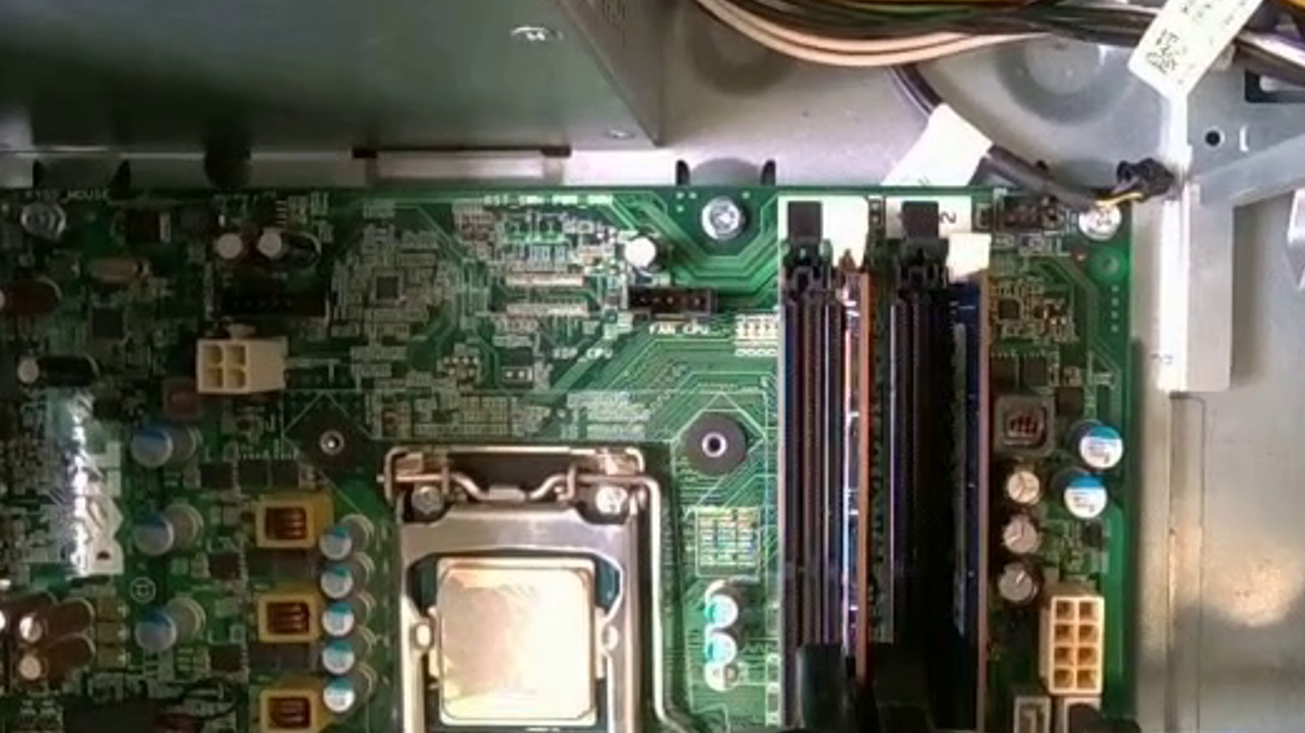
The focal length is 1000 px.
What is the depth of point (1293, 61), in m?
0.17
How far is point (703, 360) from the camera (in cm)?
19.2
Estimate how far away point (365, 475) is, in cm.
19.4
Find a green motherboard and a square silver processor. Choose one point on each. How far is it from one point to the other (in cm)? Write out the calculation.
Green motherboard: at (390, 503), depth: about 19.2 cm
Square silver processor: at (518, 618), depth: about 19.0 cm
Gap in the image plane: about 3.4 cm
Depth gap = 19.2 - 19.0 = 0.2 cm
Total distance = sqrt(gap in the image plane^2 + depth gap^2) = sqrt(3.4^2 + 0.2^2) = 3.4 cm
